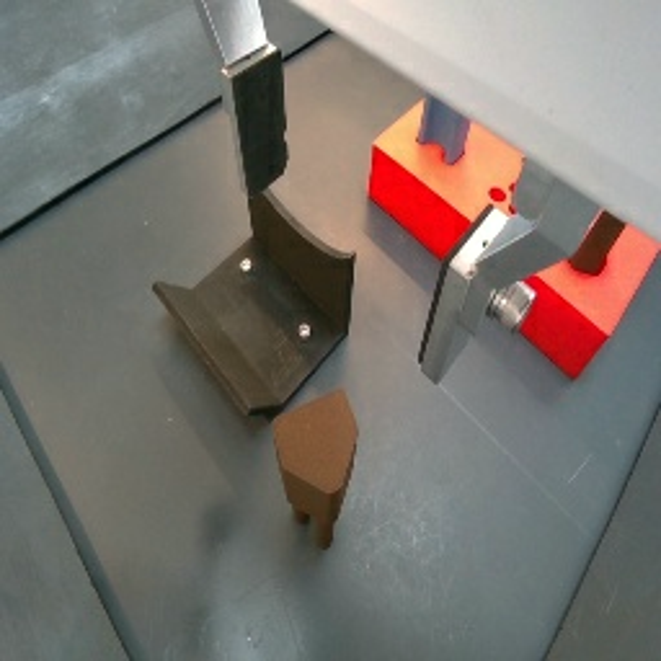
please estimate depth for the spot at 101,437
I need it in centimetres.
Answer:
Approx. 30.1 centimetres
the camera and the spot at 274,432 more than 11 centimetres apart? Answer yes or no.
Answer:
Yes
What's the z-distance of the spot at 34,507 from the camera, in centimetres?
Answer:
Approx. 26.0 centimetres
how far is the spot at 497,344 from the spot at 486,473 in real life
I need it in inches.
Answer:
Approx. 3.5 inches
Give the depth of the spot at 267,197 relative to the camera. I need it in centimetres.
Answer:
Approx. 32.9 centimetres
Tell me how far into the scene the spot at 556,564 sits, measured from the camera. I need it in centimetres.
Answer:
Approx. 26.6 centimetres
